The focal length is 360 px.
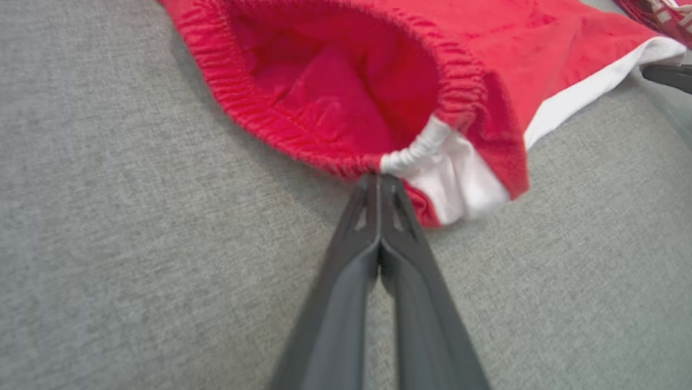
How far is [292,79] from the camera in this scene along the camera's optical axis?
0.135 m

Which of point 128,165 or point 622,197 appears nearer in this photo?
point 128,165

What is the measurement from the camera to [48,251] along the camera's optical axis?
0.093 meters

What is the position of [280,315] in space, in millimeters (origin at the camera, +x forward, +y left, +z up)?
(106, 19, -34)

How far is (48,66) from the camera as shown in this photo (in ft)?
0.373

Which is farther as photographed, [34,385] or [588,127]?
[588,127]

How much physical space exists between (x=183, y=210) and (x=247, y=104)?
44 mm

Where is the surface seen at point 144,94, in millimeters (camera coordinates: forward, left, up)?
(120, 67, 33)

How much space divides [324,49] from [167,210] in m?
0.077

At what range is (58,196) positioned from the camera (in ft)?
0.325

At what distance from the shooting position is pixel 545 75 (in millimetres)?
171

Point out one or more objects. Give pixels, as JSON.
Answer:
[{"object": "elastic waistband", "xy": [405, 158]}]

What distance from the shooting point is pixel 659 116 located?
223 millimetres

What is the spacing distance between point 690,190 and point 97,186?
0.296 metres

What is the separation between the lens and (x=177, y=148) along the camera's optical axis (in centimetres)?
11.5

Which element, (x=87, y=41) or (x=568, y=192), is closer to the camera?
(x=87, y=41)

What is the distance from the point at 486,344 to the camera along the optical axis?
0.122 m
